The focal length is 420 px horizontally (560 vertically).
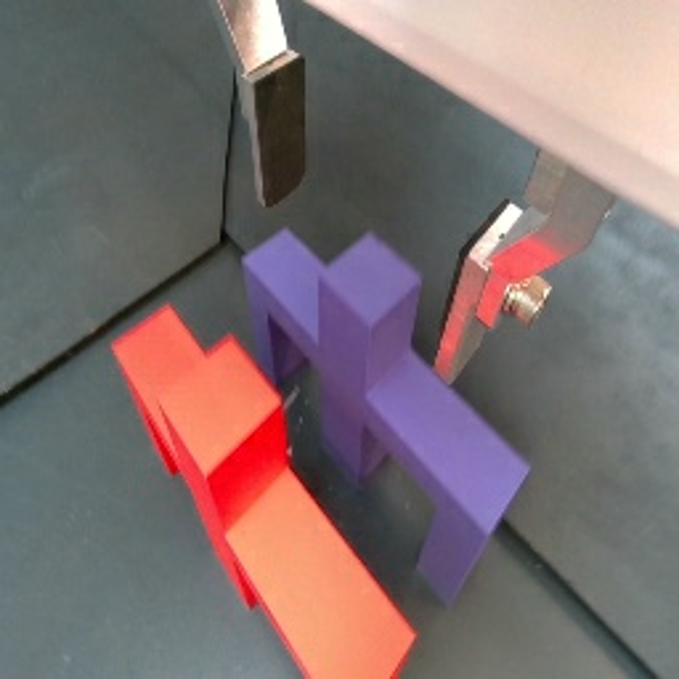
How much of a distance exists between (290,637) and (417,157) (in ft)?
0.679

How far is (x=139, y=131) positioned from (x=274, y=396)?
23.2cm

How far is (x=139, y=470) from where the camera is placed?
9.18 inches

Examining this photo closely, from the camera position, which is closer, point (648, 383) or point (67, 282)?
point (648, 383)

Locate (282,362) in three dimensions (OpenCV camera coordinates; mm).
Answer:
(-30, 9, 259)

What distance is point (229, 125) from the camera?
0.334 metres

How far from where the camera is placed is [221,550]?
183 millimetres

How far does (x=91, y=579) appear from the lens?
202 mm

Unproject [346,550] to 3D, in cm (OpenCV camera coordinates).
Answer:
(0.5, 5.5, 14.5)

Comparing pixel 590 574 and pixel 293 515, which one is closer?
pixel 293 515

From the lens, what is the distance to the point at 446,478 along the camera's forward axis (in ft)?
0.526

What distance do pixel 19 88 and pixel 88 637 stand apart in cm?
24.4

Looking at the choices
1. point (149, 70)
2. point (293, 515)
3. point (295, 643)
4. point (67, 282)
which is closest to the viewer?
point (295, 643)

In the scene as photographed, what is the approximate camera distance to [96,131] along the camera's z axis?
27.8cm

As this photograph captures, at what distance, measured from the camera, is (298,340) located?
0.211 m

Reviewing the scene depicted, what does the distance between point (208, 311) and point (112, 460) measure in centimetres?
9.8

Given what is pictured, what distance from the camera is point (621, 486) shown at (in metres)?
0.190

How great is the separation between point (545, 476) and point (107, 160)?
306 millimetres

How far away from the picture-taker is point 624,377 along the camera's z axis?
0.193m

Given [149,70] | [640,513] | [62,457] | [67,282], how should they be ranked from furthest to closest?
[149,70]
[67,282]
[62,457]
[640,513]

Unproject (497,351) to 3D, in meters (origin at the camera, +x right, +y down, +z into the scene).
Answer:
(0.088, 0.004, 0.221)

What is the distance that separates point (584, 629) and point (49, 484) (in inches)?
11.13

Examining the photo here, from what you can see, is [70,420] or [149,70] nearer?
[70,420]
